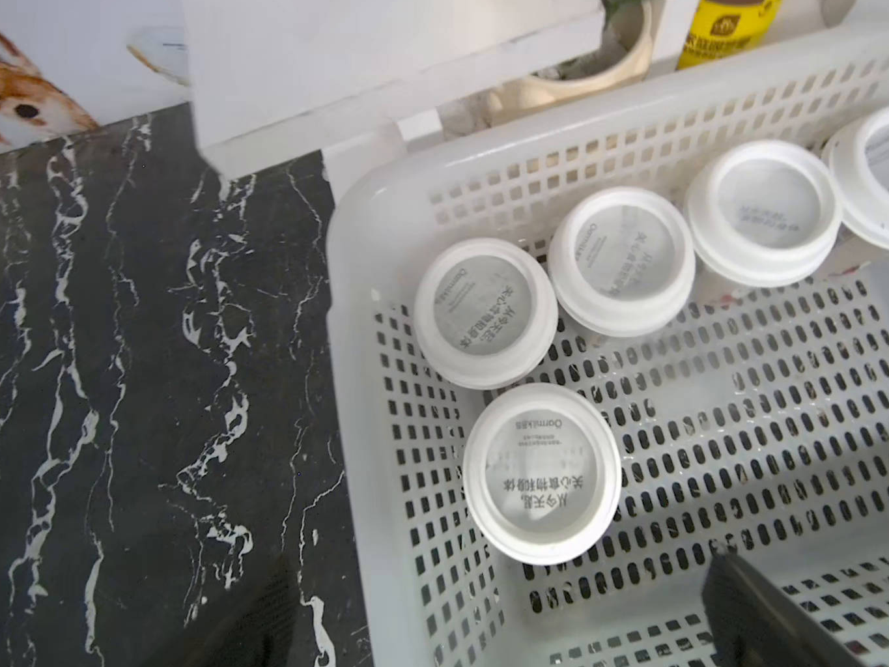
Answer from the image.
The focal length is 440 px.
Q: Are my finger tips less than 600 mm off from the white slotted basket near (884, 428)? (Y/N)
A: Y
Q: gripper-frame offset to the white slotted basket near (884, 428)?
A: right: 220 mm / down: 73 mm / forward: 138 mm
